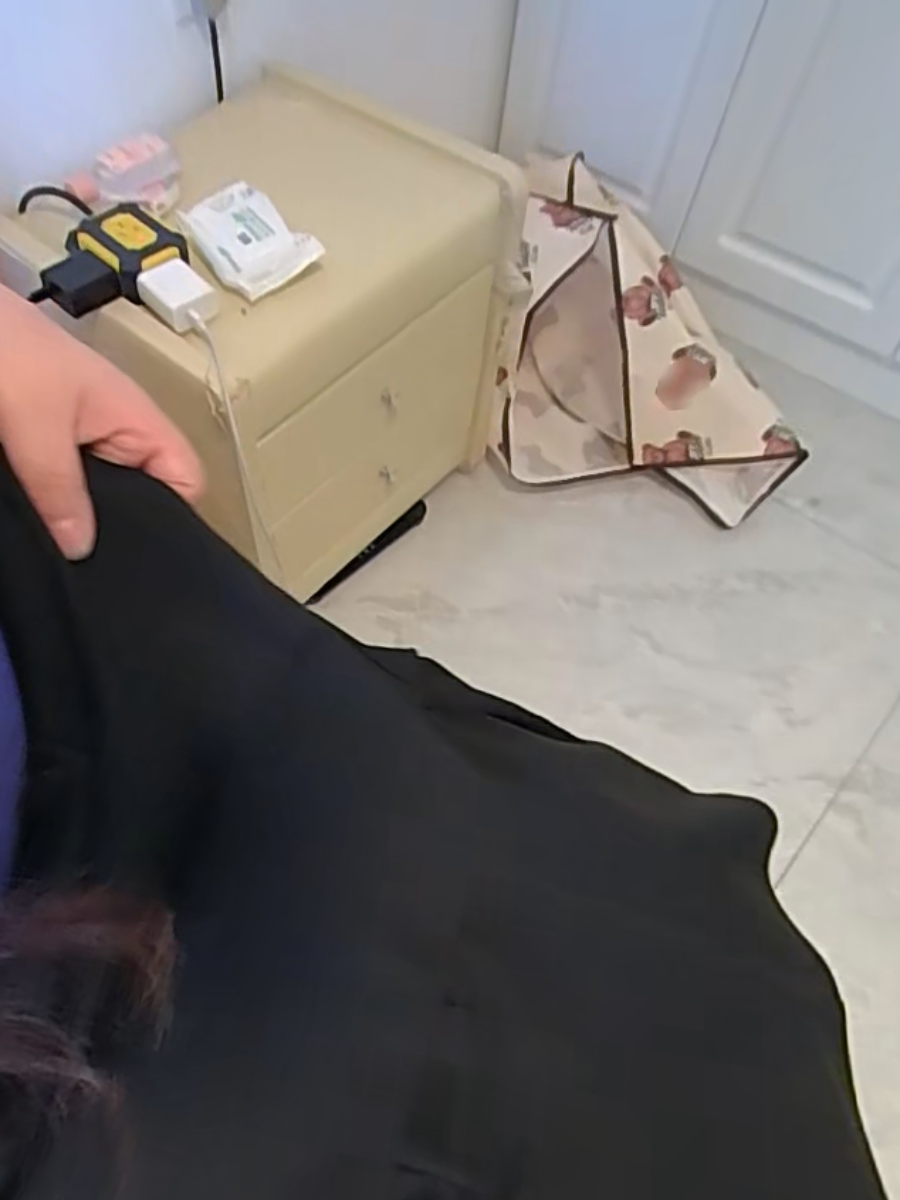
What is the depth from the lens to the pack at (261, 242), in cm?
78.4
